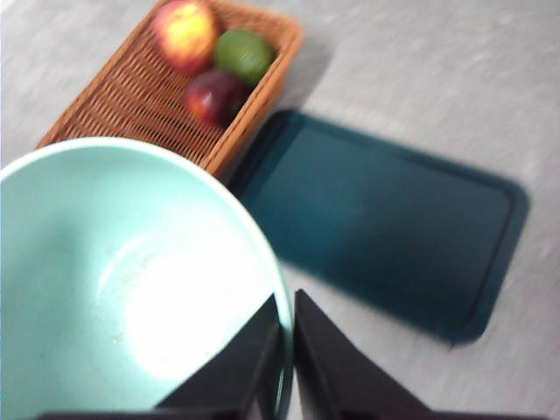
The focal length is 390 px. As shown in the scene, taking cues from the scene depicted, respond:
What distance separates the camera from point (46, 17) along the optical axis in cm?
59.8

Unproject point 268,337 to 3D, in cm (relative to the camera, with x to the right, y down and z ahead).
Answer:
(-0.4, 3.0, 9.1)

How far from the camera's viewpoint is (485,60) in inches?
16.55

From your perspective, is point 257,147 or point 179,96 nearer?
point 257,147

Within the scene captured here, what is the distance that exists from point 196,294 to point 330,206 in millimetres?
242

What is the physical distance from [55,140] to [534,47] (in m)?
0.511

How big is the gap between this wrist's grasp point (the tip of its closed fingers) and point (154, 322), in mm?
69

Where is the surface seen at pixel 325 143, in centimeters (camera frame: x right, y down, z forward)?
(4.1, -6.8, 41.4)

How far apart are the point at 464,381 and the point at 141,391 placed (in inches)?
10.11

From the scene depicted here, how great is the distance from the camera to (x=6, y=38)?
59.8cm

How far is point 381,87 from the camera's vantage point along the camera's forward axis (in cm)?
43.3

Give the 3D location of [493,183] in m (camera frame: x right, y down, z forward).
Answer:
(0.188, -0.023, 0.360)

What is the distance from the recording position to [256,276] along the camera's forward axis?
0.471 ft

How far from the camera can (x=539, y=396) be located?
0.297m

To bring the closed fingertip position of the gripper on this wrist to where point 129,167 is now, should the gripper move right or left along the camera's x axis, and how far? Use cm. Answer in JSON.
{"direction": "left", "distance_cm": 5.3}

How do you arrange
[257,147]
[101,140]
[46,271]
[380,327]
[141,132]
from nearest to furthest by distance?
[101,140] → [46,271] → [380,327] → [257,147] → [141,132]

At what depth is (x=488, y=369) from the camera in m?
0.310

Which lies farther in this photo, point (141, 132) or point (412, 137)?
point (141, 132)

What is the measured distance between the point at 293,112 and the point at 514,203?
0.769 ft

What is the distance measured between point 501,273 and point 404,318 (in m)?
0.089

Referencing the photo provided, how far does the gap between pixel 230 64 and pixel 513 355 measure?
1.200 ft

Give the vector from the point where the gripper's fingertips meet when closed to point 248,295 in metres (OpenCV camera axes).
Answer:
(-0.015, 0.003, 0.026)

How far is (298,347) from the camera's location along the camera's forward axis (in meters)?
0.103

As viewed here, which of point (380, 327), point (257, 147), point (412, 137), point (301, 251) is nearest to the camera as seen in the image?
point (380, 327)

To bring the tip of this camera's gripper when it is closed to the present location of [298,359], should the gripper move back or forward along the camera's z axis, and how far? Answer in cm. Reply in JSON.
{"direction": "back", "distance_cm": 1.8}

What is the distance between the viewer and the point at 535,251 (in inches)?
13.29

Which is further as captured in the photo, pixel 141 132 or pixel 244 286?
pixel 141 132
